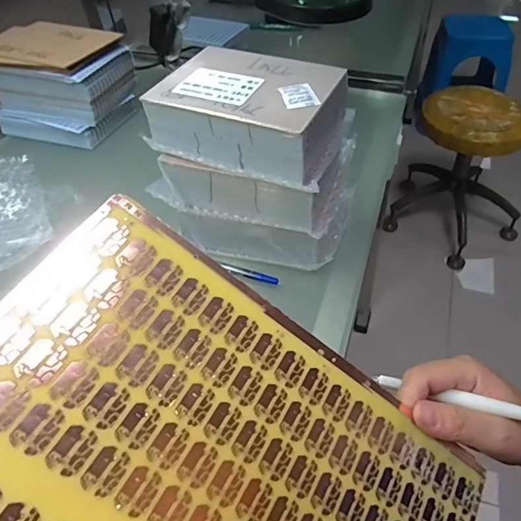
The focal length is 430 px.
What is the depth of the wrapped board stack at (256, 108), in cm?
40.5
